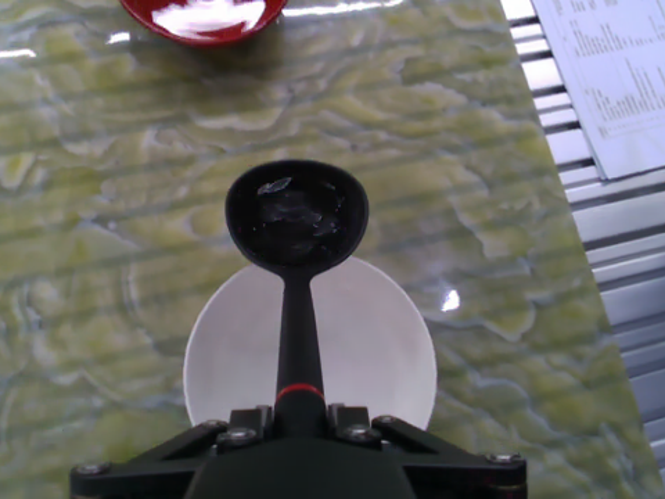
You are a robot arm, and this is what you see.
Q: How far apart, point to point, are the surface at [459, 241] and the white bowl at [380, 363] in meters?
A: 0.142 m
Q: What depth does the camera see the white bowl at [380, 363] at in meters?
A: 0.515 m
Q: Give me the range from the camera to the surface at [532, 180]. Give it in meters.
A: 0.604 m
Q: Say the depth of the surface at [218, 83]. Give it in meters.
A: 0.583 m
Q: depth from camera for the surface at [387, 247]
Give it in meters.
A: 0.567 m
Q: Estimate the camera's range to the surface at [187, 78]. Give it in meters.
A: 0.580 m
